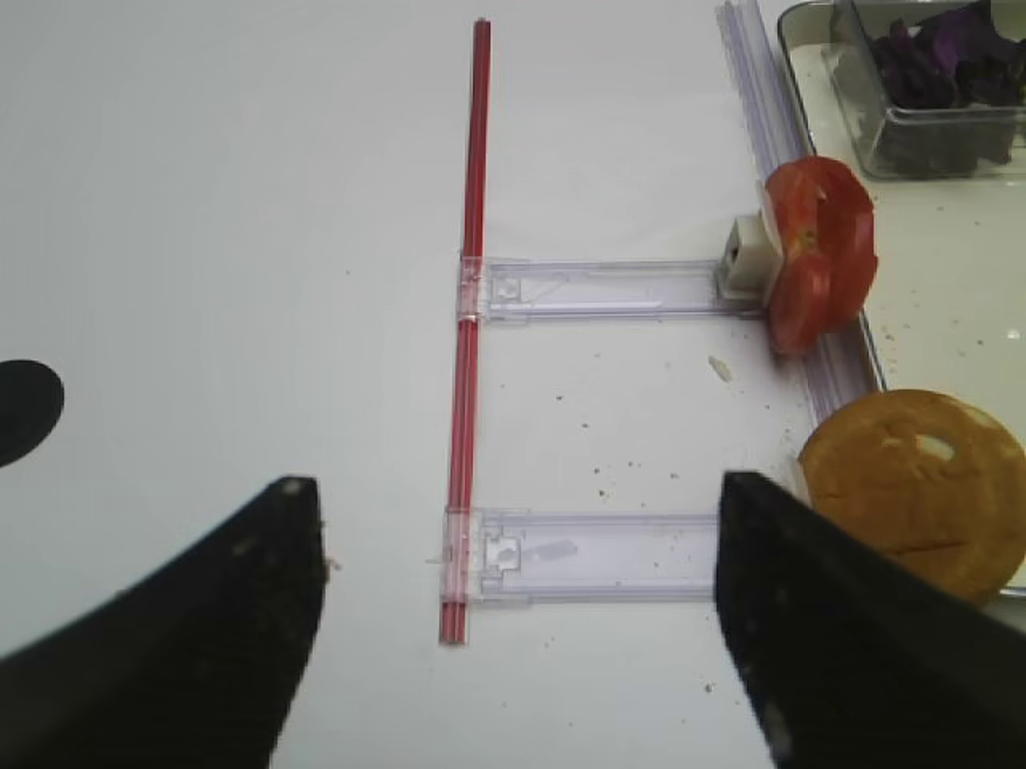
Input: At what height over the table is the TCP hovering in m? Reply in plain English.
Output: The tool tip's height over the table is 0.210 m.
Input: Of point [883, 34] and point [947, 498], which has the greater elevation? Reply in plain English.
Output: The one that's higher is point [947, 498].
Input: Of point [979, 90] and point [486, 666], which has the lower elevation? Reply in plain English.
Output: Of point [979, 90] and point [486, 666], point [486, 666] is lower.
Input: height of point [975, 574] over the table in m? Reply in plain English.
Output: Measured up from the table, point [975, 574] is at 0.053 m.
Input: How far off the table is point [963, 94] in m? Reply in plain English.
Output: Relative to the table, the height of point [963, 94] is 0.035 m.
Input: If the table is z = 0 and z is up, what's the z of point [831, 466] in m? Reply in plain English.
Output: Measured up from the table, point [831, 466] is at 0.033 m.
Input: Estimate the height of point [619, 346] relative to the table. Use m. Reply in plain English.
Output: Measured up from the table, point [619, 346] is at 0.000 m.
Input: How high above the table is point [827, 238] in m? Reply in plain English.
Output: Measured up from the table, point [827, 238] is at 0.055 m.
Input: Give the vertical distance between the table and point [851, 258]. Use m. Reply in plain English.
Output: Point [851, 258] is 0.059 m above the table.
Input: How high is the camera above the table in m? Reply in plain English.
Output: The lens's height over the table is 0.327 m.
